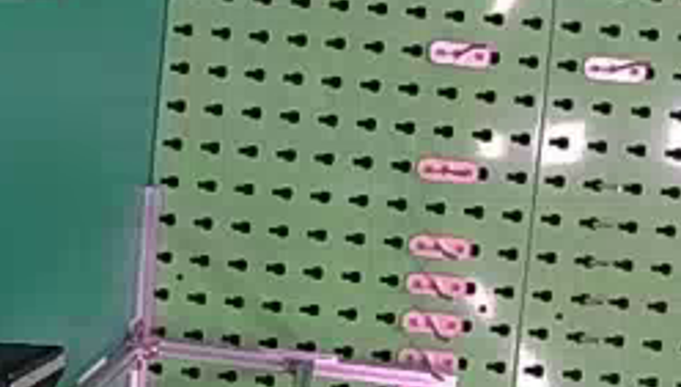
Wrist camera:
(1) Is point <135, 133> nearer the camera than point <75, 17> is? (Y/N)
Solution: N.
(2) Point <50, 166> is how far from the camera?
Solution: 20.3 inches.
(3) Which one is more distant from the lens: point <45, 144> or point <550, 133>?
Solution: Point <550, 133>.
